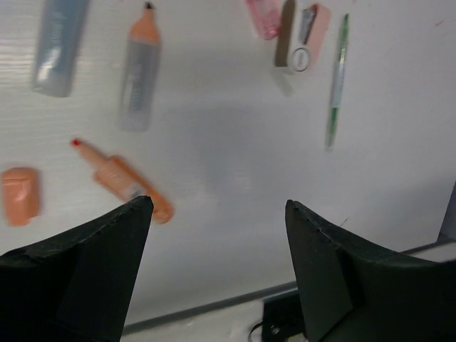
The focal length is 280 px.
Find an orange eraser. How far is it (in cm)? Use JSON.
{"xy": [19, 181], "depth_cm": 22.2}
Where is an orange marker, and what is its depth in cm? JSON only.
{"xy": [115, 174], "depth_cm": 24.7}
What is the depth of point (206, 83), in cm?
25.9
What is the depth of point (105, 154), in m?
0.248
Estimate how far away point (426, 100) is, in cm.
36.4
